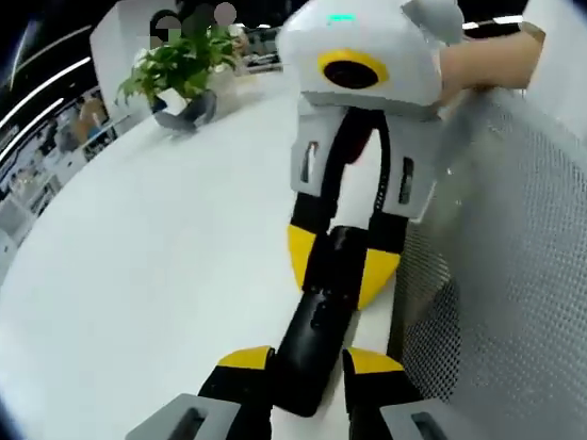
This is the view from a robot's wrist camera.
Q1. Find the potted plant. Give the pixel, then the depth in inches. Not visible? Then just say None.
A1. (182, 74), 18 inches

